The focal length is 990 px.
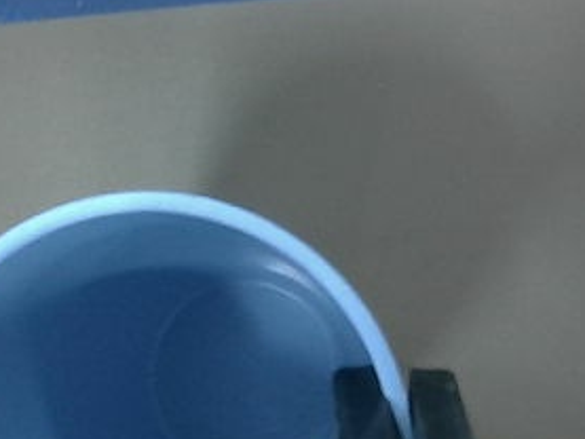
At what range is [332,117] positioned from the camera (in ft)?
0.830

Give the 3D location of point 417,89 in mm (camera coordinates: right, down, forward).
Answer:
(32, -33, 249)

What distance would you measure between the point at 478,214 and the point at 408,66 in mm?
42

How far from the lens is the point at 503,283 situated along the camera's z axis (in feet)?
0.828

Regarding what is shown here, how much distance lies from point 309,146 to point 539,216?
0.061 meters

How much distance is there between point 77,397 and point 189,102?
81 millimetres

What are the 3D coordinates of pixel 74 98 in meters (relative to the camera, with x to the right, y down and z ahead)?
(-0.057, -0.032, 0.262)

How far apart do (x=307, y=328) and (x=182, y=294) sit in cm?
3.2

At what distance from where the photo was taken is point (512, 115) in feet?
0.808

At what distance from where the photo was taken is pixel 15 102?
26.5 cm

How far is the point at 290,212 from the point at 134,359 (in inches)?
2.14

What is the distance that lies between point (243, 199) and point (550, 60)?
0.086 m

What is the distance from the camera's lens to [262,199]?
258 mm

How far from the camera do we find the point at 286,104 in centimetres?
25.4

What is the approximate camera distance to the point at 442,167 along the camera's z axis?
0.251 metres

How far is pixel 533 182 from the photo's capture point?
0.248 meters

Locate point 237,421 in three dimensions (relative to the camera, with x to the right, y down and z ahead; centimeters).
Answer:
(-1.4, 5.1, 25.3)

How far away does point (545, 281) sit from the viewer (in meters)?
0.251
